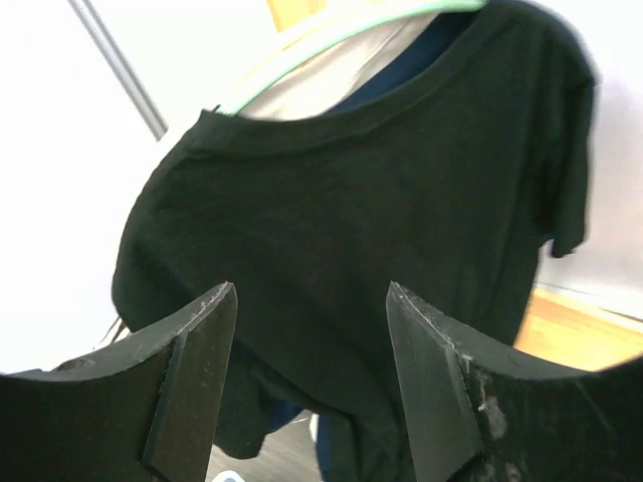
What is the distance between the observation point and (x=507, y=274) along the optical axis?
40.3 cm

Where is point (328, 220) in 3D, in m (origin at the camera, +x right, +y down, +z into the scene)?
(0.008, -0.018, 0.281)

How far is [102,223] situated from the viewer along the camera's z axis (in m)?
0.755

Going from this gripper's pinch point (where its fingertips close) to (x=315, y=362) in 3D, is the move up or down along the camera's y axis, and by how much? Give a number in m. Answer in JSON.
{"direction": "down", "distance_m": 0.081}

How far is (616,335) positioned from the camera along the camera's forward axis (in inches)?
20.55

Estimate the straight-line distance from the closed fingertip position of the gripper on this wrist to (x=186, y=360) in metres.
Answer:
0.062

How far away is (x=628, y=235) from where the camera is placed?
0.502m

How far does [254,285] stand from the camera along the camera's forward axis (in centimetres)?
28.5

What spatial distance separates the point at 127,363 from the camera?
3.00 inches

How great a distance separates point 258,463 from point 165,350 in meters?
0.550

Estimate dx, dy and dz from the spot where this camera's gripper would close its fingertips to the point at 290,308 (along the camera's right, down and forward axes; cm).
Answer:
(-1.8, 3.2, 16.0)

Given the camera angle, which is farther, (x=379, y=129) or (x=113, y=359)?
(x=379, y=129)

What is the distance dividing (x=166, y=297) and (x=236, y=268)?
0.161ft

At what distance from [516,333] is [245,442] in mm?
313

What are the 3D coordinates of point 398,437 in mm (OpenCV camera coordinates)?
(82, 191, 390)

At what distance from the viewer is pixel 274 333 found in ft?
0.992

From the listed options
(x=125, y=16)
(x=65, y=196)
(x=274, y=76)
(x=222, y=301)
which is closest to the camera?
(x=222, y=301)

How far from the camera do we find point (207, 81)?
25.68 inches

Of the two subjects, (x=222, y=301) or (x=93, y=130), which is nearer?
(x=222, y=301)

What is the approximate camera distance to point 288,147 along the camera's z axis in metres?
0.240

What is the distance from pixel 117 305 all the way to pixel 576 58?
38.0 cm

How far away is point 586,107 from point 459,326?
0.325 metres

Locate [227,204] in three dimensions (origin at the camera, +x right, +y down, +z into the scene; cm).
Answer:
(-5.4, -2.5, 24.2)

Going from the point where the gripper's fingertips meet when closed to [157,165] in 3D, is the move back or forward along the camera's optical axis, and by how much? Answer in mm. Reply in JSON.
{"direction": "forward", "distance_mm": 80}

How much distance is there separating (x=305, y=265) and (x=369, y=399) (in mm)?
164

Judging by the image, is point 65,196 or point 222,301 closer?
point 222,301

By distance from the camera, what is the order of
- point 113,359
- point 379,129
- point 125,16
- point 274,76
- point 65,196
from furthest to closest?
1. point 65,196
2. point 125,16
3. point 379,129
4. point 274,76
5. point 113,359
